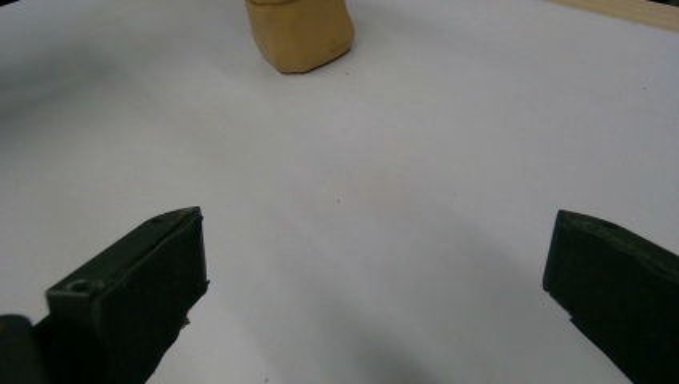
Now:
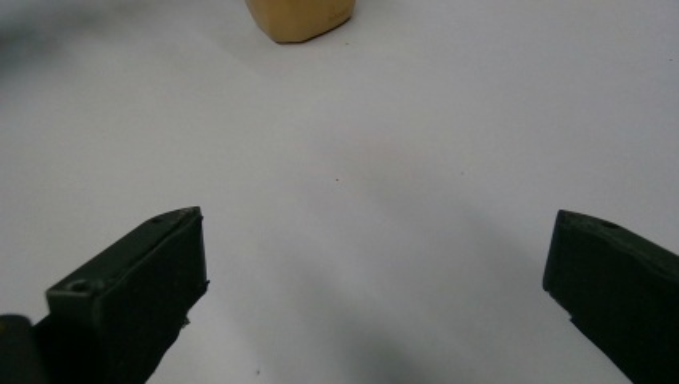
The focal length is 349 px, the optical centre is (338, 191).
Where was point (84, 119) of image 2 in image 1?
[101, 144]
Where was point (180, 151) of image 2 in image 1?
[192, 173]
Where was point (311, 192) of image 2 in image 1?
[315, 211]
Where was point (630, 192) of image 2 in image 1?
[608, 208]
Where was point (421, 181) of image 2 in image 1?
[418, 200]
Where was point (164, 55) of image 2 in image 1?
[175, 84]
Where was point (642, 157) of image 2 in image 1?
[619, 176]
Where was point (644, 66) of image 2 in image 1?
[619, 93]
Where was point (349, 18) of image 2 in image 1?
[349, 50]
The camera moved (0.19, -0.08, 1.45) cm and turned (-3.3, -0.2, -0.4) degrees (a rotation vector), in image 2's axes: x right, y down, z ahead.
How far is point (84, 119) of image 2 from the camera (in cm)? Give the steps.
Match in image 1: (101, 144)
Lens distortion: small
With the camera's turn undone = (101, 144) rotated by (3.3, 0.2, 0.4) degrees = (101, 122)
Shift in x = 101 - 84 = 17 px
Pixels from centre = 101 - 338 = -237 px
Depth = (focal length · move right - pixels from centre · move ahead) / shift = (349 · 0.19 - (-237) · 1.45) / 17 = (66.31 - (-343.65)) / 17 = 409.96 / 17 = 24.1 cm
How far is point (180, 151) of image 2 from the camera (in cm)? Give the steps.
Match in image 1: (192, 173)
Lens distortion: small
With the camera's turn undone = (192, 173) rotated by (3.3, 0.2, 0.4) degrees = (193, 152)
Shift in x = 193 - 180 = 13 px
Pixels from centre = 193 - 338 = -145 px
Depth = (focal length · move right - pixels from centre · move ahead) / shift = (349 · 0.19 - (-145) · 1.45) / 13 = (66.31 - (-210.25)) / 13 = 276.56 / 13 = 21.3 cm
